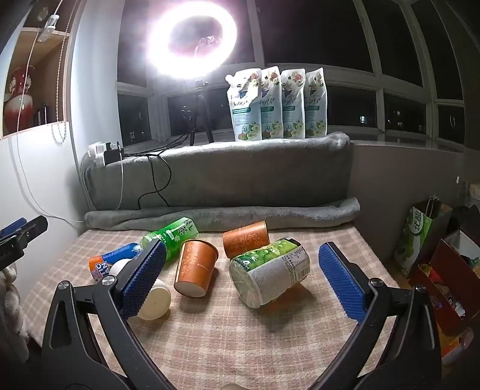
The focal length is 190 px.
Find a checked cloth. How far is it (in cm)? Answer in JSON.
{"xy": [240, 330], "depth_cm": 19.8}
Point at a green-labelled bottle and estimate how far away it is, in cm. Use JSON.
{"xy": [270, 273], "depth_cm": 21.6}
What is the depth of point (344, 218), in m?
0.384
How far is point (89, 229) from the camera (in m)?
0.476
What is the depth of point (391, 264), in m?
0.492
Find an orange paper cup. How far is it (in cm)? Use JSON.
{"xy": [196, 267], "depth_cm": 26.1}
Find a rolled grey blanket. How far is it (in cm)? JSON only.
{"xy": [222, 214], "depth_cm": 44.1}
